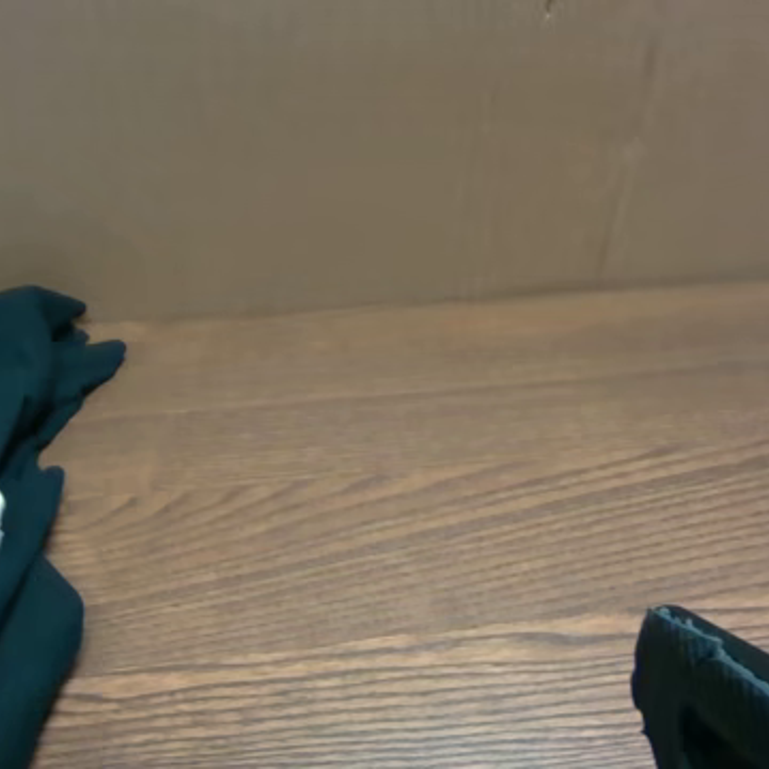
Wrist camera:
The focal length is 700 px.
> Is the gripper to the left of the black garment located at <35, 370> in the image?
Nope
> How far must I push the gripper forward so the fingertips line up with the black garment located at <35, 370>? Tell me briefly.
Roughly 0.337 meters.
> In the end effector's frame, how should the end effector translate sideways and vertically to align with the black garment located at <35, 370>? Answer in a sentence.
The gripper should go 0.179 meters to the left and 0.116 meters down.
